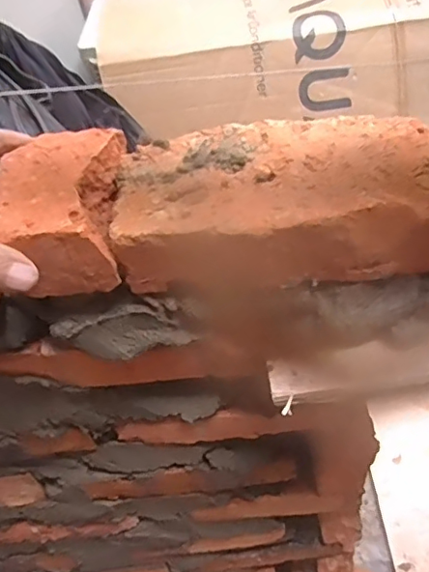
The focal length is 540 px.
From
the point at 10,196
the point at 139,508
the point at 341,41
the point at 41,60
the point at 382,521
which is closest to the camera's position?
the point at 10,196

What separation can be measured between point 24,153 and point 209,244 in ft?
0.424

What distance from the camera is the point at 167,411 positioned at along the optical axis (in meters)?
0.414

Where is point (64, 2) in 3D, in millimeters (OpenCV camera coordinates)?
(-304, -587, 1176)

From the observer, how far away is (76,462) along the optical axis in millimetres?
467

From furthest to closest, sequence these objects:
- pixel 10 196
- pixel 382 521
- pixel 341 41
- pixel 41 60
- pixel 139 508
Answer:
pixel 382 521, pixel 341 41, pixel 41 60, pixel 139 508, pixel 10 196

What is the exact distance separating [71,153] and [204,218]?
97mm

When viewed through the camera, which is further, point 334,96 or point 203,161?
point 334,96

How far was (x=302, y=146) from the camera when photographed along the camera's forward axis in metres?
0.326

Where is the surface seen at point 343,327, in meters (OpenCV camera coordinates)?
(0.082, 0.026, 0.333)

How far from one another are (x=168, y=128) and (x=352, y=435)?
0.788 meters

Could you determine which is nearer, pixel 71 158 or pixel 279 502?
pixel 71 158

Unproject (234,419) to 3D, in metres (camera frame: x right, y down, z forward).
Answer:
(0.017, 0.105, 0.428)

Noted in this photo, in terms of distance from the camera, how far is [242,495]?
1.693 feet

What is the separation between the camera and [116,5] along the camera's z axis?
1.111 m

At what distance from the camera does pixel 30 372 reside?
371mm

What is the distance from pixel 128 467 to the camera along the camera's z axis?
18.51 inches

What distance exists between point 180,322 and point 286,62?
82.3 cm

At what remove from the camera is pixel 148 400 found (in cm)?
40.8

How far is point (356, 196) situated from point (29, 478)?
37.1 cm

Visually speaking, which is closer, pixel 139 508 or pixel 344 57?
pixel 139 508

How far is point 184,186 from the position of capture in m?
0.311

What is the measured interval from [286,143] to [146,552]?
0.482 m
